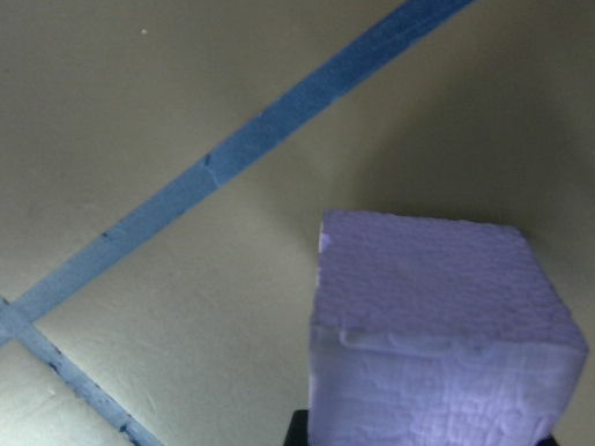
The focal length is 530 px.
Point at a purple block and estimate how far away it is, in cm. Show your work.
Location: (447, 347)
Opposite edges: (311, 362), (582, 366)
Size in the image = sqrt((582 - 311)**2 + (366 - 362)**2) = 271 px
True size ~ 5.8 cm
Depth = focal length * true size / size in the image = 530 * 5.8 / 271 = 11.3 cm
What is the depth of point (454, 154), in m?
0.15
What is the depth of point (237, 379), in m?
0.19
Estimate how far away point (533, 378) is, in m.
0.12
